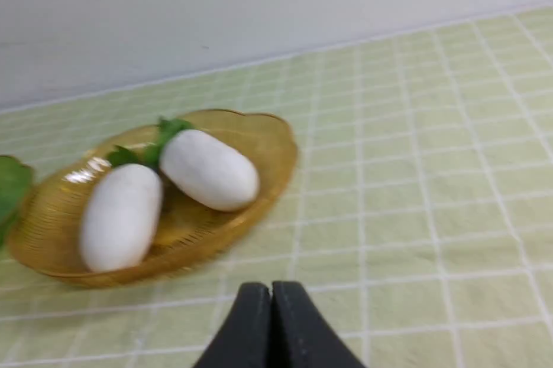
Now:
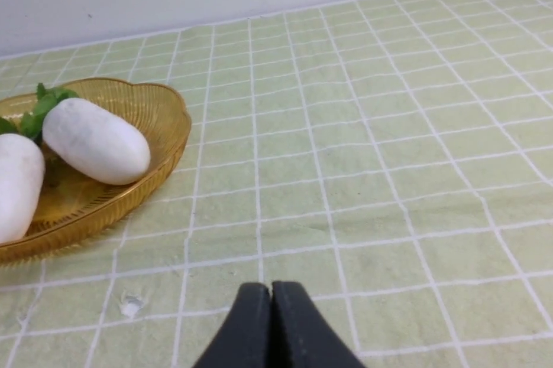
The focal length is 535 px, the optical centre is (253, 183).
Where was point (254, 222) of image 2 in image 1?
[357, 249]
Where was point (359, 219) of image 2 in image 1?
[470, 251]
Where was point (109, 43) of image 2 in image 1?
[220, 73]
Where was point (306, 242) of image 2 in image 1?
[411, 274]
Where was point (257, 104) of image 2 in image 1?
[364, 130]
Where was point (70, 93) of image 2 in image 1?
[187, 125]
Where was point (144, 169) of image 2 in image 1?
[251, 197]
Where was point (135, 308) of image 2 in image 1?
hidden
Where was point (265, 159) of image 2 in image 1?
[370, 186]
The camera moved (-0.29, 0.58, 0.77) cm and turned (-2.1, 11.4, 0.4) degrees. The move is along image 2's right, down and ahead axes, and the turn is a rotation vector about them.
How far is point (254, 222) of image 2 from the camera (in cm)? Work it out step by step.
In image 1: (357, 249)
Lens distortion: small
With the camera's turn undone = (357, 249) rotated by (2.1, -11.4, -0.4) degrees = (249, 228)
Parallax in y = 228 - 222 = 6 px, too small to triangulate
Depth by eye ≈ 36.9 cm
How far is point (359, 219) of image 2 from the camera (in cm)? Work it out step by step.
In image 1: (470, 251)
Lens distortion: small
With the camera's turn undone = (470, 251) rotated by (2.1, -11.4, -0.4) degrees = (354, 227)
Parallax in y = 227 - 219 = 8 px, too small to triangulate
Depth by eye ≈ 35.2 cm
